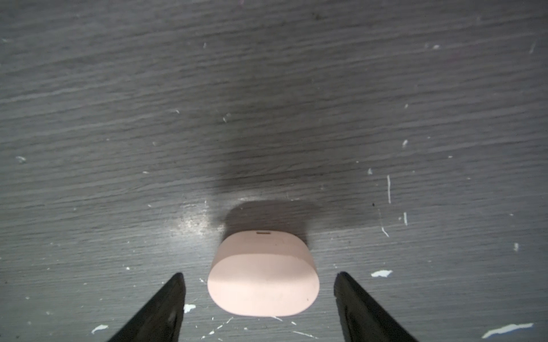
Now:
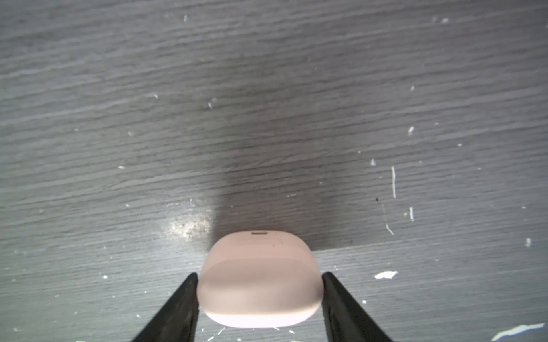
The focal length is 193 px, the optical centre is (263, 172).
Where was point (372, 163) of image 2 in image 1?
[369, 172]
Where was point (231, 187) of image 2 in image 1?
[241, 191]
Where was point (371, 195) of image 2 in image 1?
[368, 201]
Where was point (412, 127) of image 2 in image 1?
[406, 141]
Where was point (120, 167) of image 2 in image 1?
[144, 172]
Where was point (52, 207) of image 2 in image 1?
[84, 205]
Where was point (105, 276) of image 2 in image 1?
[128, 267]
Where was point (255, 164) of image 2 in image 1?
[263, 172]
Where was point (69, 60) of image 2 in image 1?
[104, 80]
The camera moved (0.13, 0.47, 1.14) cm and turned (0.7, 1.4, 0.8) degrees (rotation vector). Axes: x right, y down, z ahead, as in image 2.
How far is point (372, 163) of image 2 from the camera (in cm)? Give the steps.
Same point in image 1: (369, 172)
Lens distortion: small
Without the rotation = (369, 172) rotated by (-0.7, -1.4, -0.8) degrees = (363, 173)
Disparity in y = 173 − 163 = 10 px
Pixels from centre = 173 − 172 = 1 px
Depth = (focal length × move down − pixels from centre × move ahead) / disparity = (193 × 0.47 − 1 × 1.14) / 10 = (90.71 − 1.14) / 10 = 89.57 / 10 = 9.0 cm
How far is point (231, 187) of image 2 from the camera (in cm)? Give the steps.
Same point in image 1: (241, 191)
Lens distortion: small
Without the rotation = (241, 191) rotated by (-0.7, -1.4, -0.8) degrees = (236, 194)
Disparity in y = 194 − 187 = 7 px, too small to triangulate
Depth ≈ 9.9 cm
